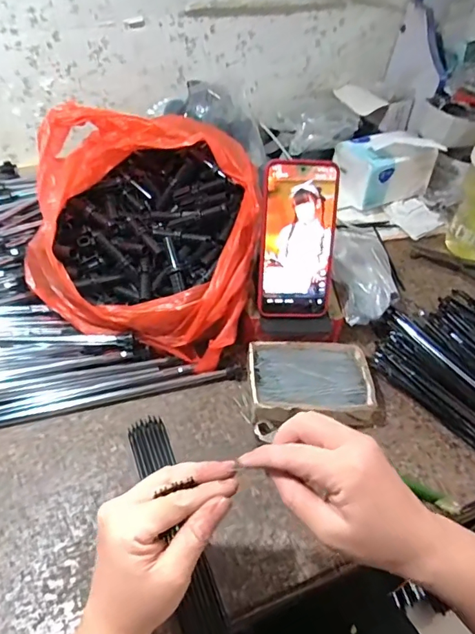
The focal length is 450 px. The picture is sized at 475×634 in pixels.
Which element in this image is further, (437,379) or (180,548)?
(437,379)

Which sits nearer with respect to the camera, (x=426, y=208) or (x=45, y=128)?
(x=45, y=128)

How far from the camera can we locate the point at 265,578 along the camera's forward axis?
37.9cm

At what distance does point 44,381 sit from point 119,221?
20.0 cm

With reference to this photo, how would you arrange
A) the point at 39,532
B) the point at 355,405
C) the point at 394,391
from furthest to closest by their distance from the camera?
the point at 394,391
the point at 355,405
the point at 39,532

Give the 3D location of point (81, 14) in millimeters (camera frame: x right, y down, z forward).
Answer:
(-205, -398, 598)

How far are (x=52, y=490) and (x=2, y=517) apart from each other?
4.4 cm

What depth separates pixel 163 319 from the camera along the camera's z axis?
481 millimetres

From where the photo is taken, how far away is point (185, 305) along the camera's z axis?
47.6 cm

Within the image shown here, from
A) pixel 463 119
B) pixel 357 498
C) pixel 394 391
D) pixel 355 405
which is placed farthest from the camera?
pixel 463 119

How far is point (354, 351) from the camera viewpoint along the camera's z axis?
0.52m

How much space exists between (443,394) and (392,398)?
5.6 cm

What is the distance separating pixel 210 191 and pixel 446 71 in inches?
20.33

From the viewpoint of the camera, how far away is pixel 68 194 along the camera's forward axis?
0.50m

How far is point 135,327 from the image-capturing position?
0.48 meters

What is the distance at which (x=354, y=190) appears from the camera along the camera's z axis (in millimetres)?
719

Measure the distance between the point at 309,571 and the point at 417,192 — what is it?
2.044 feet

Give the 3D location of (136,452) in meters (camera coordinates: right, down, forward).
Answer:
(-0.099, 0.133, 0.446)

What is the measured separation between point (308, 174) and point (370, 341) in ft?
0.75

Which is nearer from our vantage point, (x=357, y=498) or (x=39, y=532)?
(x=357, y=498)

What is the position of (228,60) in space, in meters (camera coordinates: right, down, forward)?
(-0.015, -0.406, 0.718)

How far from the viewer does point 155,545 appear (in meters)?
0.27

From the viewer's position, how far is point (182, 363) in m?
0.51
